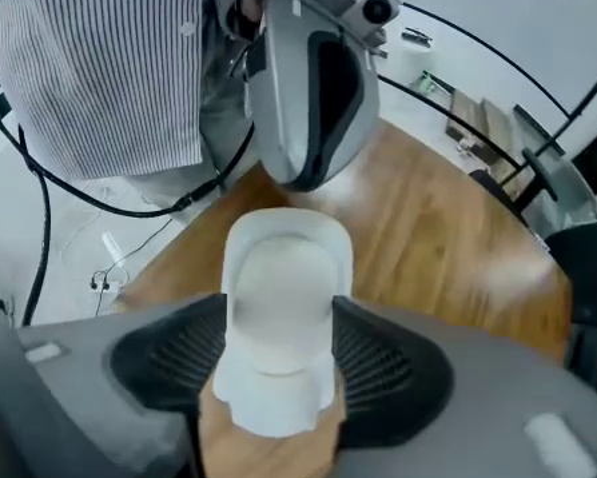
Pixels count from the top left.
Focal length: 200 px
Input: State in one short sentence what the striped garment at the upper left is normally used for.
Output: It is worn to clothe the upper body.
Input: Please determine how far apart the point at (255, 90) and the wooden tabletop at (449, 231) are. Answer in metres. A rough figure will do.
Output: 0.27
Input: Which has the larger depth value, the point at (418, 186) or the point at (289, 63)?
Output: point at (418, 186)
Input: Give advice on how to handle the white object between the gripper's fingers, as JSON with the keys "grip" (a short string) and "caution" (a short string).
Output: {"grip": "Hold it by its opposite sides with even, moderate pressure", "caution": "Lower it gently onto a clear spot before releasing it"}
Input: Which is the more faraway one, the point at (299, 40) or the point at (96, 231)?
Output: point at (96, 231)
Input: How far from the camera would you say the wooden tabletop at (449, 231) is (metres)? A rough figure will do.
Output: 0.23
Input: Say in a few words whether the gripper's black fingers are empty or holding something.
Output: Holding something
